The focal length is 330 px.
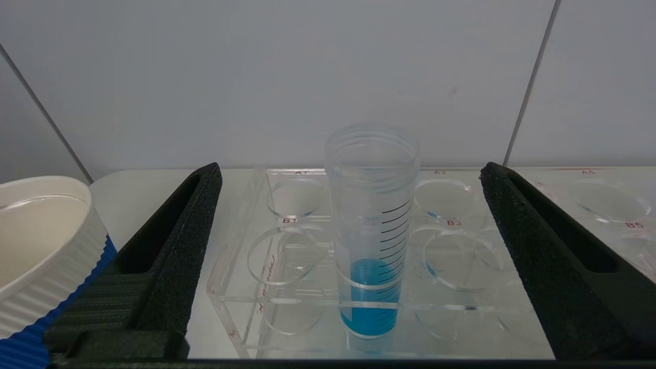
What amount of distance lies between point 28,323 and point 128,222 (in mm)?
154

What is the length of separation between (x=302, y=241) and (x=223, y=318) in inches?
2.89

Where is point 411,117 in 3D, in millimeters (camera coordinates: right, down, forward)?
(74, -56, 282)

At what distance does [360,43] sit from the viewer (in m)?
0.24

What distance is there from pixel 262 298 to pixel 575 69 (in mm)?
284

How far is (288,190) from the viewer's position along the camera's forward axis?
0.29 m

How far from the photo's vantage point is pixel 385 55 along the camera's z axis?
250 mm

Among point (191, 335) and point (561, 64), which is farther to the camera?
point (561, 64)

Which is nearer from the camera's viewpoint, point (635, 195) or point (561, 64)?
point (561, 64)

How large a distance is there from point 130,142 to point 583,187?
1.382ft

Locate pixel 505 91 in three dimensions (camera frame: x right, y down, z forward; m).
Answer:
(0.145, -0.073, 0.264)

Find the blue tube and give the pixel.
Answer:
[371,230]

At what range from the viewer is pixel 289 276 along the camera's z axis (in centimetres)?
22.0

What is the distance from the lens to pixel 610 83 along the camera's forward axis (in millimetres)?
255

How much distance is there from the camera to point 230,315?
0.717 ft

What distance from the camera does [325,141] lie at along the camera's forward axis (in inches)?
11.86

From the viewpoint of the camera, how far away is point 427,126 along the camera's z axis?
11.32 inches

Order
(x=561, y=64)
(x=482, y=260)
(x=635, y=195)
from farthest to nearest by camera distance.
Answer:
1. (x=635, y=195)
2. (x=561, y=64)
3. (x=482, y=260)
